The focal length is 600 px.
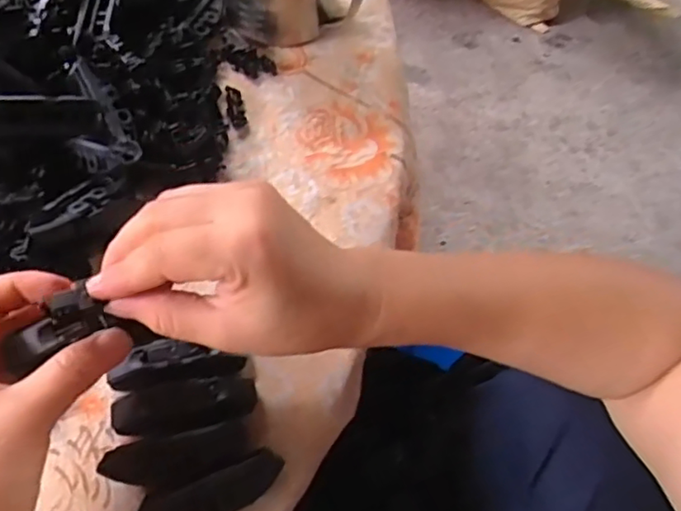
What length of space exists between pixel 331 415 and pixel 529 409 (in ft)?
0.441

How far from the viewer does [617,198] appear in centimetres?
116.3

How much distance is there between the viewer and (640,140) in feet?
3.802

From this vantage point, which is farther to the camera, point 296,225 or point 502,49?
point 502,49

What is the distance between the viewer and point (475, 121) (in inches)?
47.44

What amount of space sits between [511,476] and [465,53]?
105.4 centimetres

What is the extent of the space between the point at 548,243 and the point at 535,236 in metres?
0.028

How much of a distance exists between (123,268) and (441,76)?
1.156 meters

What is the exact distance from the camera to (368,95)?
422mm

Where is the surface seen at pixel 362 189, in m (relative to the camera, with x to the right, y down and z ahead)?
(0.014, -0.043, 0.391)

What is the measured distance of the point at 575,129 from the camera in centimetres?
115.9

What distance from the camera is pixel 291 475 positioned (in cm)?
31.1

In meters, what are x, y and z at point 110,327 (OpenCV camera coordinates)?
(-0.102, 0.032, 0.265)

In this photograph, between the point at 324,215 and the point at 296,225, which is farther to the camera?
the point at 324,215

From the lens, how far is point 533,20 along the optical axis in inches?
47.16

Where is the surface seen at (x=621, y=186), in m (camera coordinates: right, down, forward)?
(0.526, -0.130, 1.160)

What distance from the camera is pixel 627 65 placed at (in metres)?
1.105

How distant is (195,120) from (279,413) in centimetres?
18.7

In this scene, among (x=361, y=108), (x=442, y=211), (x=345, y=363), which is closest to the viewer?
(x=345, y=363)

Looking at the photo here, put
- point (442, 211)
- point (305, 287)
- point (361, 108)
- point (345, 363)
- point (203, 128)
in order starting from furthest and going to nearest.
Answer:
point (442, 211), point (361, 108), point (203, 128), point (345, 363), point (305, 287)

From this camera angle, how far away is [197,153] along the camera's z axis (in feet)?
1.215

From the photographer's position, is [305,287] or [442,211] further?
[442,211]

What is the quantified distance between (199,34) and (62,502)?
1.015 ft
